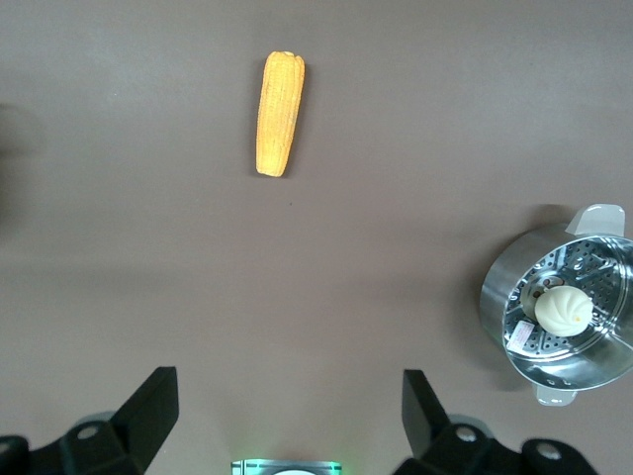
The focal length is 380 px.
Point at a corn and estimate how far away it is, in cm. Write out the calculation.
Pixel: (284, 69)
Edges: (267, 174), (287, 51)
Span in the image = √((287 − 267)² + (174 − 51)²) = 125 px
True span ≈ 15.3 cm
Depth = focal length × true span ÷ span in the image = 380 × 15.3 ÷ 125 = 46.5 cm
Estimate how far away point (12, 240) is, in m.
0.560
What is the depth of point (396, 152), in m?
0.540
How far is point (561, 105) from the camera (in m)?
0.528
